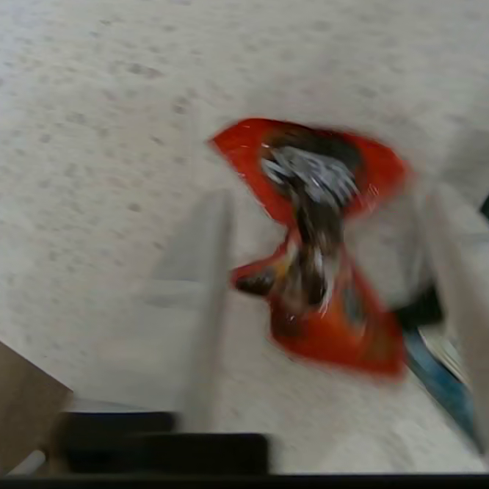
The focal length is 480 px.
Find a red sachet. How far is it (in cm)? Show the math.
Pixel: (319, 174)
Edge pixels: (307, 356), (310, 127)
Size in the image = √((310 - 307)² + (356 - 127)²) = 229 px
Actual size ≈ 6.9 cm
Depth = focal length · actual size / size in the image = 480 · 6.9 / 229 = 14.5 cm
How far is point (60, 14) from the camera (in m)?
0.160
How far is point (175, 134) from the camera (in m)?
0.160
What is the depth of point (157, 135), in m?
0.161
